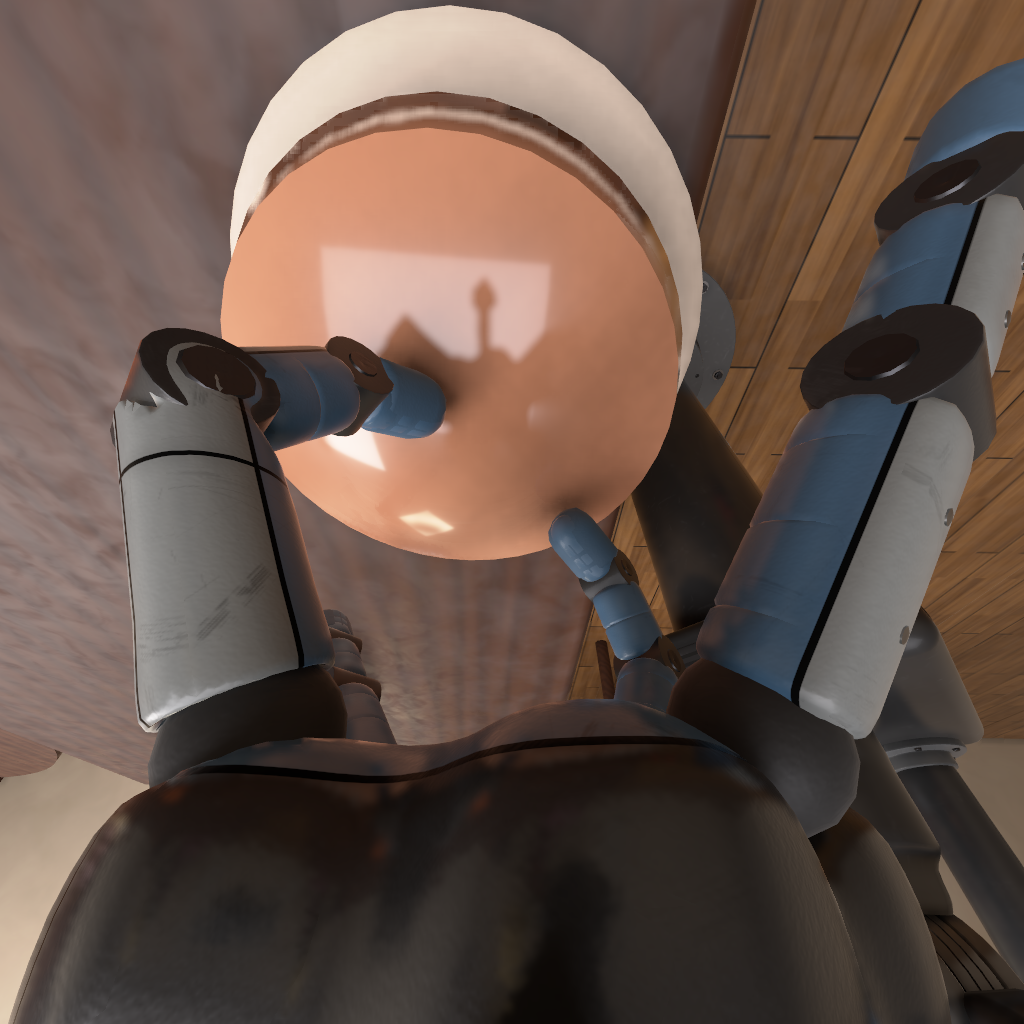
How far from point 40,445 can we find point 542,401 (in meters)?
0.329

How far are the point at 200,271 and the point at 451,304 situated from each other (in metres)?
0.156

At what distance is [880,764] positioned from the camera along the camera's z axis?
1.017ft

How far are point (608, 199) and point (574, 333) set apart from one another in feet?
0.107

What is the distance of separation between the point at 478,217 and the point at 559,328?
1.29 inches

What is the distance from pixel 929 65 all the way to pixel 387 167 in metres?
1.113

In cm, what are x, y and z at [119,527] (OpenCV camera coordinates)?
(-29.6, 1.2, 29.5)

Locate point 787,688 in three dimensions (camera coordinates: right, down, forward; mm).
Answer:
(29, 18, 41)

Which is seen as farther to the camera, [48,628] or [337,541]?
[48,628]

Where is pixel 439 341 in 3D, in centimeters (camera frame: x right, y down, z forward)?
(-2.0, -4.7, 10.7)

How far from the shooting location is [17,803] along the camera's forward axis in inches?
98.66

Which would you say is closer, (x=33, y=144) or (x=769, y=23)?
(x=33, y=144)

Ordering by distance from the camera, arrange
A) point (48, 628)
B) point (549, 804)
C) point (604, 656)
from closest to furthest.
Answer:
point (549, 804) < point (48, 628) < point (604, 656)

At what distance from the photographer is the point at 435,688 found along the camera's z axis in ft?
1.602

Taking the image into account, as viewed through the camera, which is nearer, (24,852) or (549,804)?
(549,804)

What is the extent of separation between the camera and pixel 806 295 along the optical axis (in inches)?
34.57

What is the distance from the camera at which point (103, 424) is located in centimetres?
23.3

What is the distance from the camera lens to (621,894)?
0.023m

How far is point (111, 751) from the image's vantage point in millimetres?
697

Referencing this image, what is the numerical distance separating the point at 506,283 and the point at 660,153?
3.55 inches

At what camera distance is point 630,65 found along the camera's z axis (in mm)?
133

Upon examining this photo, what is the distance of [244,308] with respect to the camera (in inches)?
4.52

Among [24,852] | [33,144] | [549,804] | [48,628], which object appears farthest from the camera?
[24,852]
